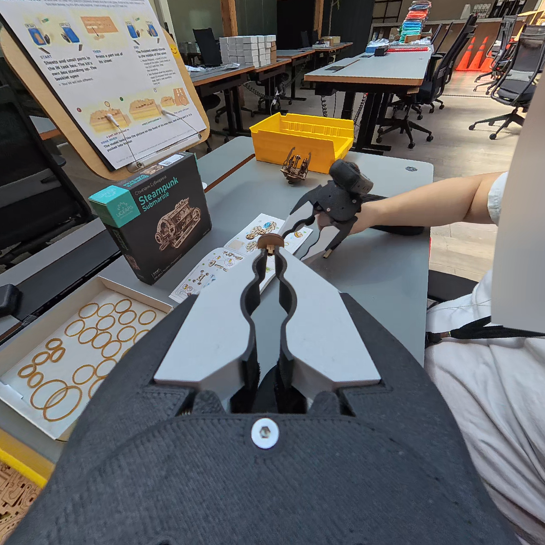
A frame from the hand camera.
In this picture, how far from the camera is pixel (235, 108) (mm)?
I'd say 3186 millimetres.
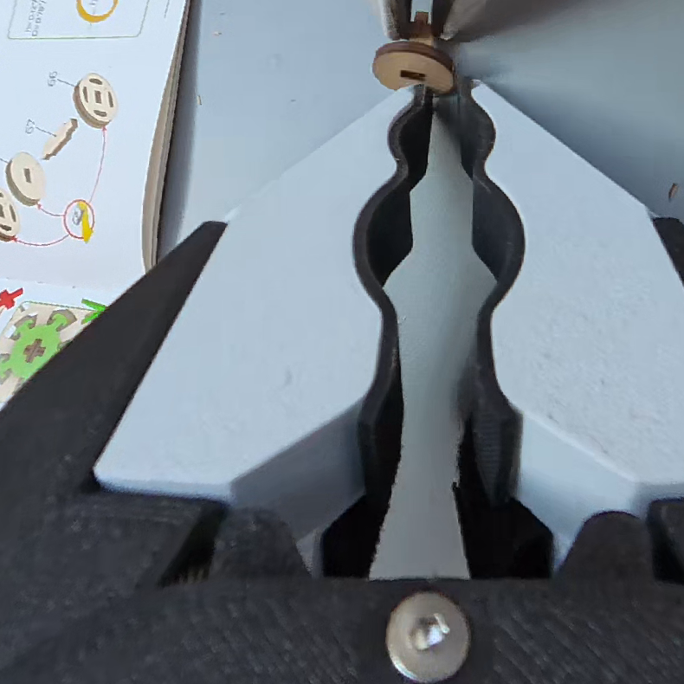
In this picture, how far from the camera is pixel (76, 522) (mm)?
I'd say 72 millimetres.
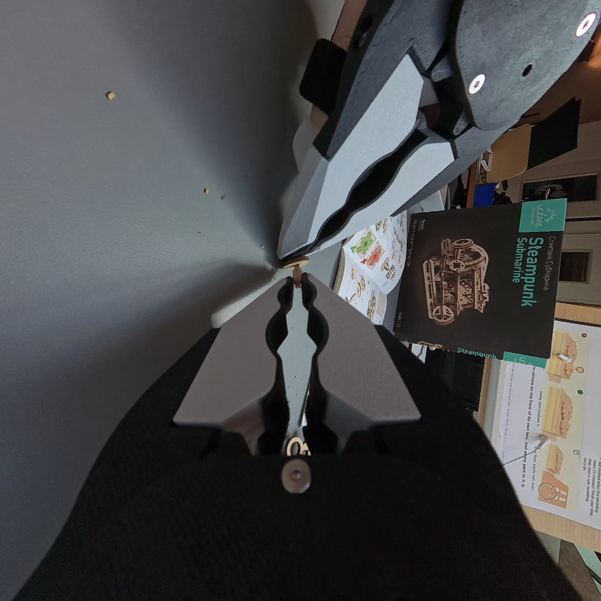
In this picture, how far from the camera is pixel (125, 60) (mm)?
I'd say 86 millimetres.
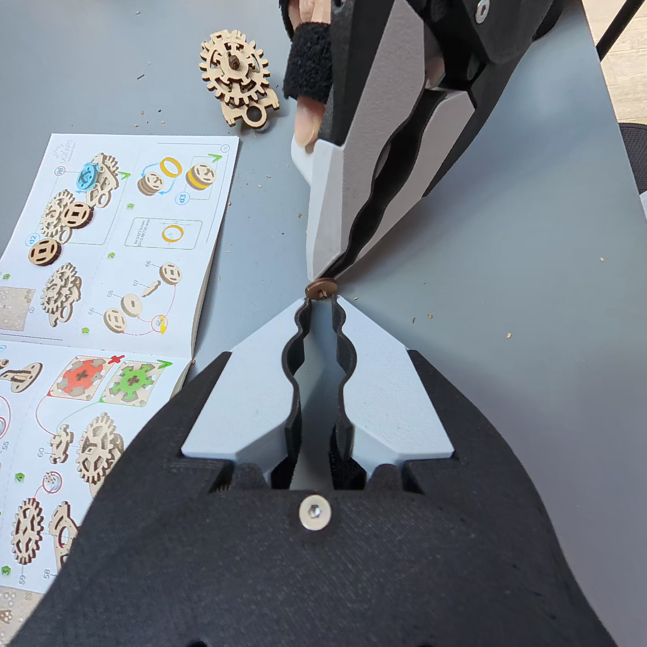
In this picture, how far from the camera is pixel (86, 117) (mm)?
I'd say 203 millimetres.
